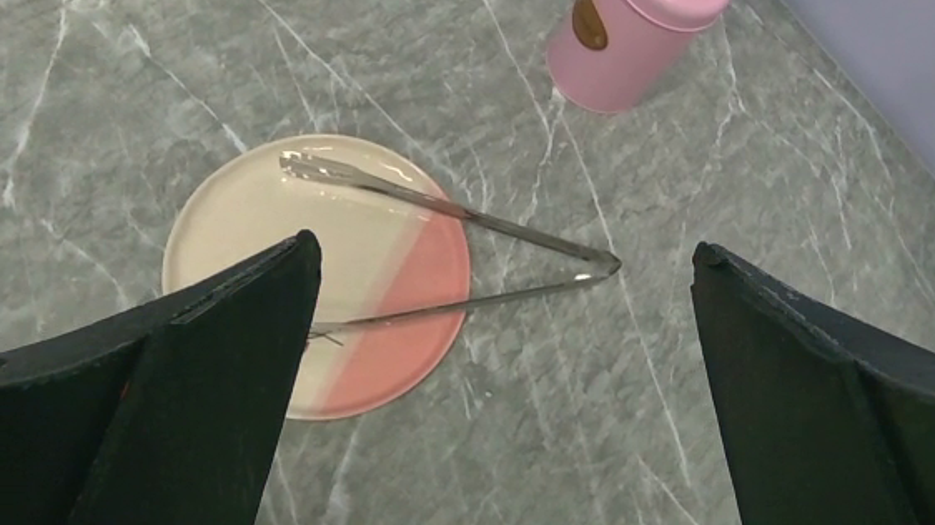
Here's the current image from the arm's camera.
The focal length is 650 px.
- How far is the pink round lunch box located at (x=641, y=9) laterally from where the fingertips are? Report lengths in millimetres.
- right: 87 mm
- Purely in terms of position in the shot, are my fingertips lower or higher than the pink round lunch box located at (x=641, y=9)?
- lower
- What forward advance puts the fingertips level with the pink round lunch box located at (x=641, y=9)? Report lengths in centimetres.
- 34.1 cm
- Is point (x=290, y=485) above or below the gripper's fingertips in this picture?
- below
